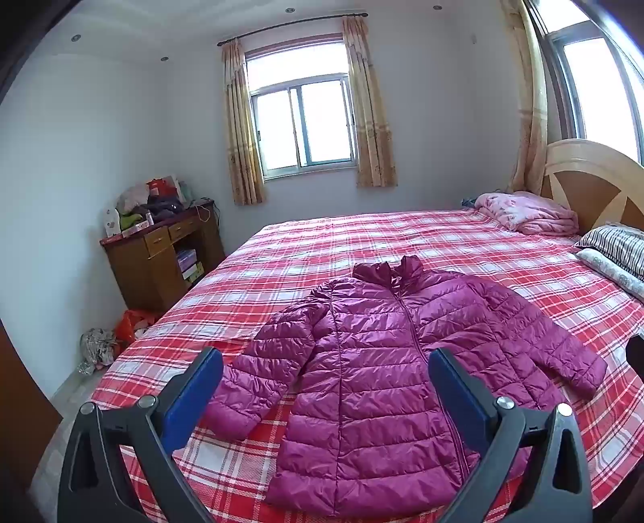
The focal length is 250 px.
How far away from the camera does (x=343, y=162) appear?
2.165 meters

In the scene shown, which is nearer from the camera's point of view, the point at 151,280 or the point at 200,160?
the point at 151,280

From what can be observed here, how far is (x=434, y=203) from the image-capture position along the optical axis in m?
2.156

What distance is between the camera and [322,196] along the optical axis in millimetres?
2275

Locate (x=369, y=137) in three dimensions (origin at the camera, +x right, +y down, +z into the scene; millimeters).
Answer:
(387, -1222, 1893)

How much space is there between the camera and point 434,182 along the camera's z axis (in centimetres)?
207.6

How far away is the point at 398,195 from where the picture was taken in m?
2.178

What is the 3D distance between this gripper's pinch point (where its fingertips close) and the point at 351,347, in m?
0.306

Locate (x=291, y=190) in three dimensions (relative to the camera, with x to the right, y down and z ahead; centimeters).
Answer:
(-31.9, -84.1, 228.1)

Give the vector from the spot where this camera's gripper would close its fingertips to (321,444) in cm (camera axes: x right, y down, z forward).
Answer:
(-0.4, 17.9, 13.6)

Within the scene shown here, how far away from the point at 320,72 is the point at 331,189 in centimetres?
125.0

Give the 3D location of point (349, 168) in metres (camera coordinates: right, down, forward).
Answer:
(0.231, -1.016, 2.147)

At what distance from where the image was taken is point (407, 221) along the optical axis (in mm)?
1251

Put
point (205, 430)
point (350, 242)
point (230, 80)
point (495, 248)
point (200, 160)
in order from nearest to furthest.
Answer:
1. point (205, 430)
2. point (495, 248)
3. point (350, 242)
4. point (230, 80)
5. point (200, 160)

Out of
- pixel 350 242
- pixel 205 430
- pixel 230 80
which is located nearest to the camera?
pixel 205 430

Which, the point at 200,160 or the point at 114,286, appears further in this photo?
the point at 200,160

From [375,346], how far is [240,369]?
24.6 centimetres

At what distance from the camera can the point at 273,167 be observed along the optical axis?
2294mm

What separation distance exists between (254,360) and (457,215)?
1369 mm

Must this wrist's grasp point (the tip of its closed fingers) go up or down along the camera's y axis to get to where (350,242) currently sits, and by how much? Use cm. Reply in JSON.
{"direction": "up", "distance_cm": 18.1}

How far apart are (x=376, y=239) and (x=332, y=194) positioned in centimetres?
137.9

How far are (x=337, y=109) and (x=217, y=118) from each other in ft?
4.020

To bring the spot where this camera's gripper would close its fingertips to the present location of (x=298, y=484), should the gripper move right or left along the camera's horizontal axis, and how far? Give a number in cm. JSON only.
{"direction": "left", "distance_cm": 3.0}

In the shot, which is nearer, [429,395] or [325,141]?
[429,395]

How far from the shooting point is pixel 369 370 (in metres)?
0.369

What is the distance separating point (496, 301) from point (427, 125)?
211.2 centimetres

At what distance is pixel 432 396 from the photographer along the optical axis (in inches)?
11.90
